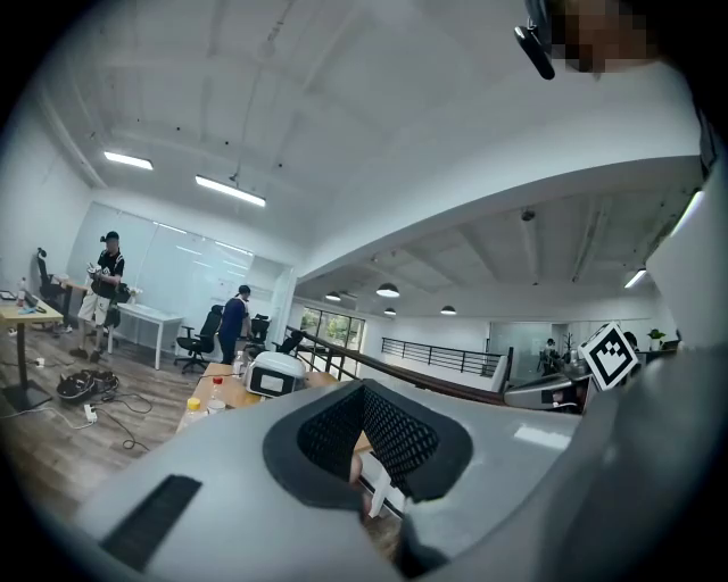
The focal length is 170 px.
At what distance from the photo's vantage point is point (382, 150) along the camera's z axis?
2.178 meters

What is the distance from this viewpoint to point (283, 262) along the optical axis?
3.659m

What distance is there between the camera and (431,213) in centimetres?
124.6

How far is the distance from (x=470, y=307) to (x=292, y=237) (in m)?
6.130

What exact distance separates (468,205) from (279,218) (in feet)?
12.721

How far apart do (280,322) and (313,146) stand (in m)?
3.441

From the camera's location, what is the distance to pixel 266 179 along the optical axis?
2632 mm

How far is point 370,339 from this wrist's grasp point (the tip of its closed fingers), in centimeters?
865.9

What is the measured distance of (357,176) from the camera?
264.4 cm

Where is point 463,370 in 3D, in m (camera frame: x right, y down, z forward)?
(3.655, 2.838, 5.500)

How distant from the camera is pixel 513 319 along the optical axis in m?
4.692

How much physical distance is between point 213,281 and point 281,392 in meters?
3.258

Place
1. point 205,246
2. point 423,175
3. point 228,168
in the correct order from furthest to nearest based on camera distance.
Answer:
1. point 205,246
2. point 228,168
3. point 423,175

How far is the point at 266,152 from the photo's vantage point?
88.58 inches

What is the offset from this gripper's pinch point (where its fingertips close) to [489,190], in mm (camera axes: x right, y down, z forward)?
(822, -731, 778)

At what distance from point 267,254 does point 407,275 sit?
4.593m

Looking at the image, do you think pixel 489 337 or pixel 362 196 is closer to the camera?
pixel 362 196

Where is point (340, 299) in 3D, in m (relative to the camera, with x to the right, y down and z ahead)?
(-0.858, 0.248, 6.334)

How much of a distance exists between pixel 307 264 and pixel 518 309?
637.5cm

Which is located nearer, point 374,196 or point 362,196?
point 374,196

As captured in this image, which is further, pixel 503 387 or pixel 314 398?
pixel 503 387

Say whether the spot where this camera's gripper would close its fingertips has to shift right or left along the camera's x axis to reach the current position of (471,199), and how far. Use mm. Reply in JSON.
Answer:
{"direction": "right", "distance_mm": 731}

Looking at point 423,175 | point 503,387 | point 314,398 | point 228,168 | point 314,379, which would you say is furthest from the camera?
point 503,387

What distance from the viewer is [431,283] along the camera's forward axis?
6.453 m

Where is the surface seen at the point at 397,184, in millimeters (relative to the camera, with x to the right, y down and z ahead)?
(377, -1212, 1722)

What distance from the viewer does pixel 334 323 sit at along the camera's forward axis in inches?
303.91

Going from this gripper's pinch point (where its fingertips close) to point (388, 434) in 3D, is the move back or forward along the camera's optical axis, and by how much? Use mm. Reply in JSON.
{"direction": "back", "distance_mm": 30}
